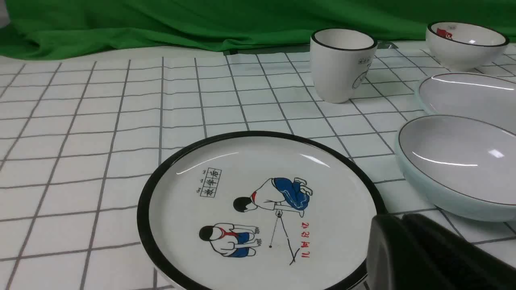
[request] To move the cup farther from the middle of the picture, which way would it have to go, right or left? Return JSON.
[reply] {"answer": "right"}
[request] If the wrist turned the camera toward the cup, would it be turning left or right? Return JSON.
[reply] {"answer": "right"}
